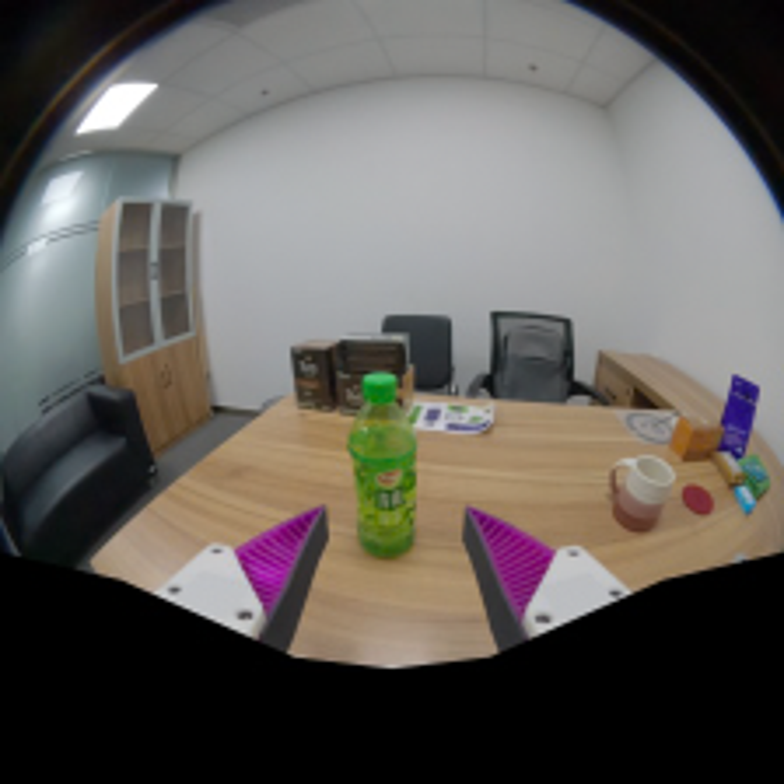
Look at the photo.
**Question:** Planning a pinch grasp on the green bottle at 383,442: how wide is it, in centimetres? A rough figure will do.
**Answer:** 5 cm

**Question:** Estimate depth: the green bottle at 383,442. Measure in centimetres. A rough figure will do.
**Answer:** 24 cm

